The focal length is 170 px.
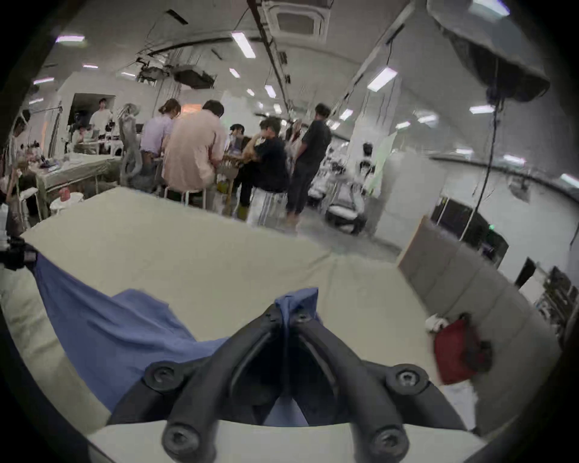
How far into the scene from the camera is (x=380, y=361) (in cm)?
35.0

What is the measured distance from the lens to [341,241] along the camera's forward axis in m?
2.49

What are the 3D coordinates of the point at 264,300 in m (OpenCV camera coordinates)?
(-0.074, 0.201, 0.478)

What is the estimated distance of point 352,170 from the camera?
257.9cm

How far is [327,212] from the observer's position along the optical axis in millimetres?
2791

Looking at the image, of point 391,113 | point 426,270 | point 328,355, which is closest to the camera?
point 328,355

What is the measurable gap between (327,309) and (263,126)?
5.929 ft

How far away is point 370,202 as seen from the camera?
3.13 m

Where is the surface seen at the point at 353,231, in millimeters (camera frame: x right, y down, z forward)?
(1083, -14, 2792)

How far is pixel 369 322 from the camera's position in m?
0.49

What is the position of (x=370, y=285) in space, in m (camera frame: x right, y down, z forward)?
(0.374, 0.245, 0.711)

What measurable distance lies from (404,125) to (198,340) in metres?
7.37

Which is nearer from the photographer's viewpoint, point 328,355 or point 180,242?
point 328,355

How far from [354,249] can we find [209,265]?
215.9 centimetres

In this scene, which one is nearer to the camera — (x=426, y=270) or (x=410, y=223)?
(x=426, y=270)

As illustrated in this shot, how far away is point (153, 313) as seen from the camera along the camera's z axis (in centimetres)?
29.1

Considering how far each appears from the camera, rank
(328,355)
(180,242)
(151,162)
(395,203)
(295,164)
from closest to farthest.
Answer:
(328,355)
(180,242)
(151,162)
(295,164)
(395,203)

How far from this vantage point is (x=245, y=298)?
460mm

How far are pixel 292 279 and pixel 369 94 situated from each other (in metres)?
6.43

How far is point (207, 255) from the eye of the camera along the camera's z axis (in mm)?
572

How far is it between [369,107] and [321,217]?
4.47 meters

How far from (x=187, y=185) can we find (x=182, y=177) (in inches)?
3.29
